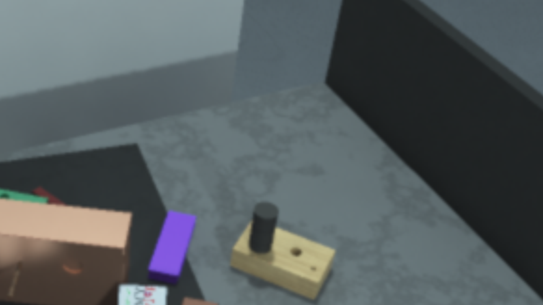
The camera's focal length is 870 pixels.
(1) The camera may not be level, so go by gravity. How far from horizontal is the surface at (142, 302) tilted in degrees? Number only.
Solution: 30
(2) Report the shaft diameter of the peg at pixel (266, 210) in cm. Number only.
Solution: 2.6
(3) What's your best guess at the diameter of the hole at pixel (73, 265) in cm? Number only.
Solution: 2.0
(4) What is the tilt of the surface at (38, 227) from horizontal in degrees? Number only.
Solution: 1
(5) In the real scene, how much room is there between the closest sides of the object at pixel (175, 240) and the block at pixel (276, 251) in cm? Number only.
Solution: 5.0
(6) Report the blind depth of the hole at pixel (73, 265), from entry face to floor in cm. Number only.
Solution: 0.3
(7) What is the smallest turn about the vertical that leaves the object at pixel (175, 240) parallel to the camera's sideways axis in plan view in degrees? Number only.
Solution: 82
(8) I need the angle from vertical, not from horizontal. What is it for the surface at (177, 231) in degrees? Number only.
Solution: 89
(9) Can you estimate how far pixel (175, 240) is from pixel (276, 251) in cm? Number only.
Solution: 11.0
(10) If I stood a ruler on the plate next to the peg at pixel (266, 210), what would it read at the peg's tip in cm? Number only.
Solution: 5.2
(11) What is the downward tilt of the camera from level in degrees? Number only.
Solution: 38
